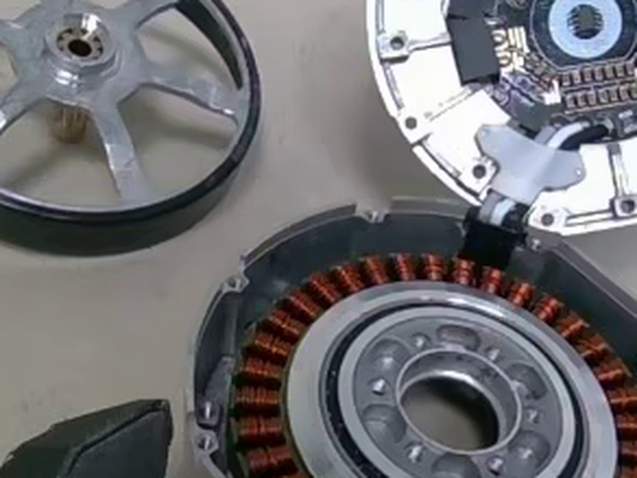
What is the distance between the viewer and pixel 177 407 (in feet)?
0.518

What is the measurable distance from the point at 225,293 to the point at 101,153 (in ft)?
0.209

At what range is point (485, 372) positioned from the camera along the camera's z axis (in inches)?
5.83

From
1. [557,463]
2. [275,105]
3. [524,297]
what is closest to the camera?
[557,463]

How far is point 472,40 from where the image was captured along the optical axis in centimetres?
17.6

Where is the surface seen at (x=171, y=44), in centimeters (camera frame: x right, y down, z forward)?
(-3.7, -4.9, 22.4)

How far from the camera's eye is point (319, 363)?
142 millimetres

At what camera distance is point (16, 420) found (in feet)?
0.483

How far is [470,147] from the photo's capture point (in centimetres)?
17.2

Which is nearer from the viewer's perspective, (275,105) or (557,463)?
(557,463)

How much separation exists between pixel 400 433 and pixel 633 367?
53 millimetres

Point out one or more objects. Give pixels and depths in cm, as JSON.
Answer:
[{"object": "lid", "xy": [590, 14], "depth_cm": 17.7}, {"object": "motor housing", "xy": [454, 441], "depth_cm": 14.4}]

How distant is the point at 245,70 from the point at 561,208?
3.21 inches

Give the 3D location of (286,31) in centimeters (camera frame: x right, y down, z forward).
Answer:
(-0.8, -5.6, 24.2)

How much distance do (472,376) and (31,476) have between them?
92mm

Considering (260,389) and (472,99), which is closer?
(260,389)

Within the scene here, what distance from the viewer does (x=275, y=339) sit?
0.480 feet

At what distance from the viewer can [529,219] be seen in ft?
0.547
